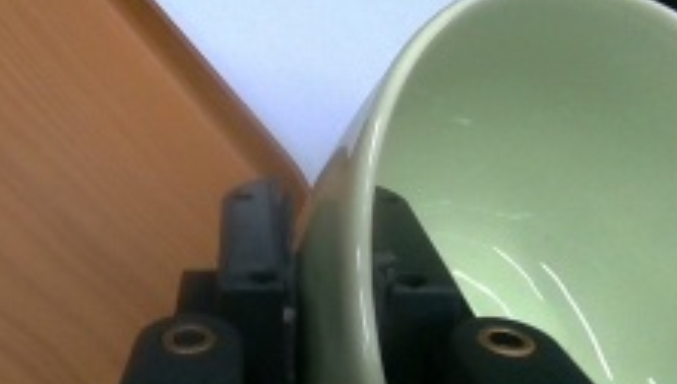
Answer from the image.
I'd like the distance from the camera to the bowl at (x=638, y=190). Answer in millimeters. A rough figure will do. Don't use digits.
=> one hundred eighty-one millimetres
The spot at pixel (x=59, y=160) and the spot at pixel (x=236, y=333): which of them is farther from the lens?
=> the spot at pixel (x=59, y=160)
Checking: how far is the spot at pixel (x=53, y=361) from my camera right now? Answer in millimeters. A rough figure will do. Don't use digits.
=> one hundred sixty-five millimetres
